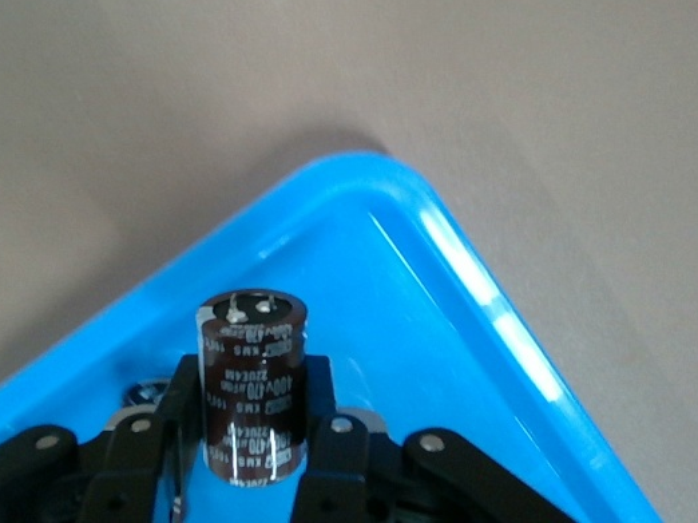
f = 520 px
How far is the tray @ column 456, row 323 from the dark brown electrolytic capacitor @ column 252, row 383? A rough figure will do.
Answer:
5 in
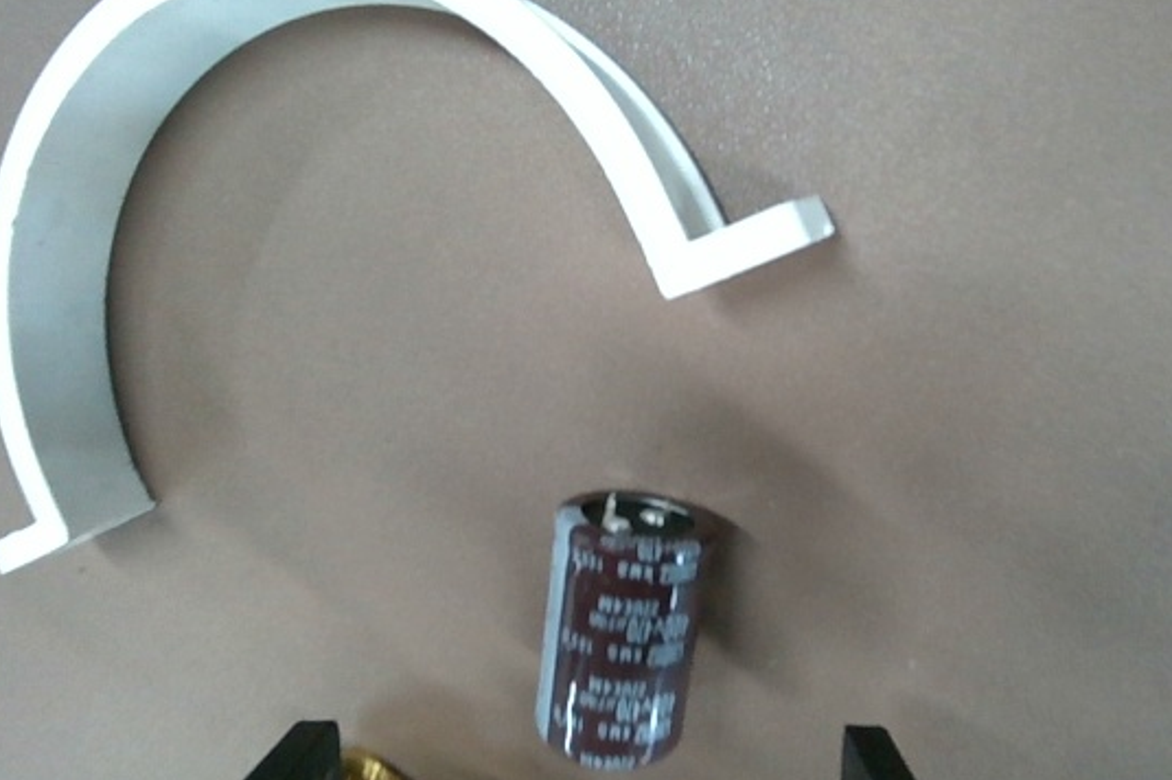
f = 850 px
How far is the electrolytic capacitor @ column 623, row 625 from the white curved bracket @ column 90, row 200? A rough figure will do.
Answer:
6 in
